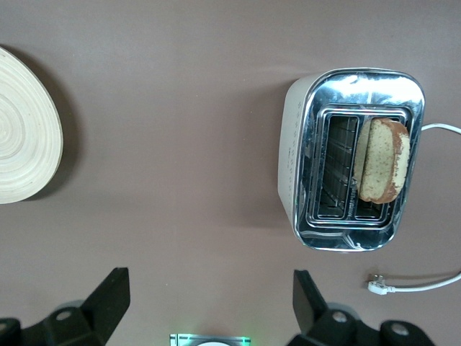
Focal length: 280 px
To get the toaster straight ahead of the gripper, up or down in its camera view? Up
To get the bread straight ahead of the gripper, up or down in its camera view? Up
Which way, and how far, should the hand shift sideways to be centered on the toaster? Right: 6.7 inches
